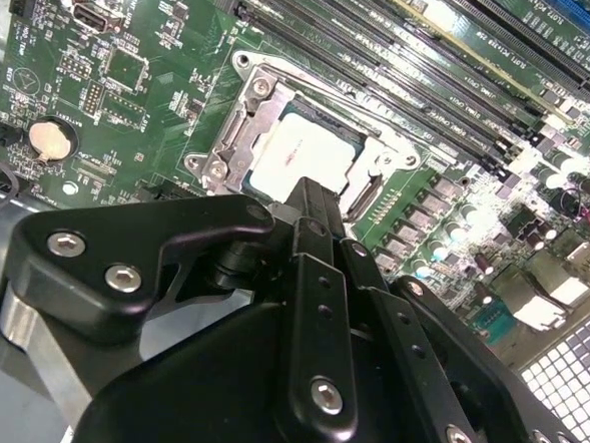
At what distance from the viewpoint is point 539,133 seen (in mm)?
179

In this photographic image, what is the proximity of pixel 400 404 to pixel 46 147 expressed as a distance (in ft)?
0.65

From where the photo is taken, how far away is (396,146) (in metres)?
0.20

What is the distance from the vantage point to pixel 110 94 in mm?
186

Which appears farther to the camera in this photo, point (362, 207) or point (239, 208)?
point (362, 207)

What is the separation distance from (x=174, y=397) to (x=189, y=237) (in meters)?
0.04

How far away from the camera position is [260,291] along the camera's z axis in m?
0.12

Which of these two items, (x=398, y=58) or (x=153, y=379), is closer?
(x=153, y=379)

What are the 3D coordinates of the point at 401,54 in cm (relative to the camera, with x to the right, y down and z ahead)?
(4.7, -7.4, 17.6)

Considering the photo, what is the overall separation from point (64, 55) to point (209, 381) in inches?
6.97

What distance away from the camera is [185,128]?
0.639 ft

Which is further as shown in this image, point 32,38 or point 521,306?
point 521,306

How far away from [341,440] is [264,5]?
0.16m

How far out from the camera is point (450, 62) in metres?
0.18

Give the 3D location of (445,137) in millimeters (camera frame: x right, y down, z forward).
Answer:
(73, -41, 194)

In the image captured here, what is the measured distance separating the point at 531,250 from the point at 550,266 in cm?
1.4

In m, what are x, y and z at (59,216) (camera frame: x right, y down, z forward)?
(-0.046, -0.001, 0.076)

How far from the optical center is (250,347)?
7.7cm

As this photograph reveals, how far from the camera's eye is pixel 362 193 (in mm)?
207

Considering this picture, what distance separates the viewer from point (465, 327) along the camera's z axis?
11.4 centimetres

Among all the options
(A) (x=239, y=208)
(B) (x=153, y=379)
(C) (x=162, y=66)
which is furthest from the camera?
(C) (x=162, y=66)

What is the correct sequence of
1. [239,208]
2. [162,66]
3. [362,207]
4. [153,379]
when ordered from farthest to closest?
1. [362,207]
2. [162,66]
3. [239,208]
4. [153,379]

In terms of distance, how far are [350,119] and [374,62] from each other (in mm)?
27
